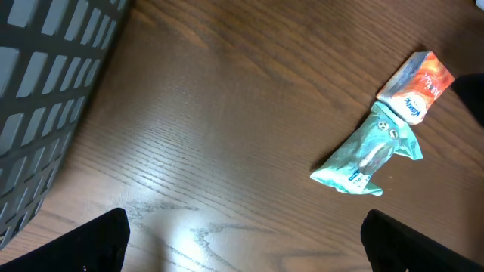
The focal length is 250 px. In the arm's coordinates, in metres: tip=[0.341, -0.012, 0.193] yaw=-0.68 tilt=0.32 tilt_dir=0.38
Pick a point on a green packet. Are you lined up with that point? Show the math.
Green packet: pixel (383, 137)
Where the gripper would land: (215, 134)
Offset right in the picture ≈ 0.191 m
Offset up in the picture ≈ 0.001 m
Picture right, in the arm's axes = (cos(yaw), sin(yaw)) = (cos(-0.68), sin(-0.68)) = (0.778, -0.629)
Picture up, in the arm's axes = (-sin(yaw), cos(yaw)) = (0.629, 0.778)
Move = offset right × picture right + offset up × picture up = 0.191 × (0.778, -0.629) + 0.001 × (0.629, 0.778) = (0.149, -0.119) m
Goal = tip + move = (0.341, -0.012) + (0.149, -0.119) = (0.490, -0.131) m
Length of the move = √(0.149² + (-0.119)²) = 0.191 m
Lined up (within 0.02 m)? 0.191 ≥ 0.02, so no
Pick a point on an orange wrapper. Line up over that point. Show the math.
Orange wrapper: pixel (422, 78)
Where the gripper would land: (215, 134)
Offset right in the picture ≈ 0.232 m
Offset up in the picture ≈ 0.068 m
Picture right, in the arm's axes = (cos(yaw), sin(yaw)) = (cos(-0.68), sin(-0.68)) = (0.778, -0.629)
Picture up, in the arm's axes = (-sin(yaw), cos(yaw)) = (0.629, 0.778)
Move = offset right × picture right + offset up × picture up = 0.232 × (0.778, -0.629) + 0.068 × (0.629, 0.778) = (0.223, -0.093) m
Goal = tip + move = (0.341, -0.012) + (0.223, -0.093) = (0.564, -0.105) m
Length of the move = √(0.223² + (-0.093)²) = 0.242 m
Lined up already (within 0.02 m)? 0.242 ≥ 0.02, so no
